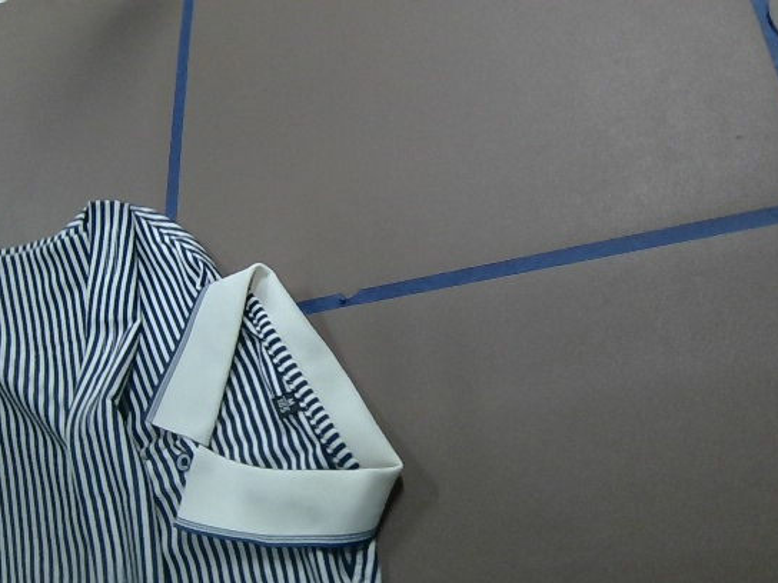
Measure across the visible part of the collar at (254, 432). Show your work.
Real size ≈ 11.0 cm
Edge pixels: (186, 475), (346, 375)
Size in the image = √((346 - 186)² + (475 - 375)²) = 189 px
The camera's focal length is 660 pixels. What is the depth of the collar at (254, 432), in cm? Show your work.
Distance from the camera = focal length · real size / size in the image = 660 · 11.0 / 189 = 38.4 cm
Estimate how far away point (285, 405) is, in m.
0.382
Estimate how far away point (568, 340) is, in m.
0.351
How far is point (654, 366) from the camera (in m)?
0.332
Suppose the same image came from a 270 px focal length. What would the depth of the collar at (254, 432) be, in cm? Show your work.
Distance from the camera = focal length · real size / size in the image = 270 · 11.0 / 189 = 15.7 cm
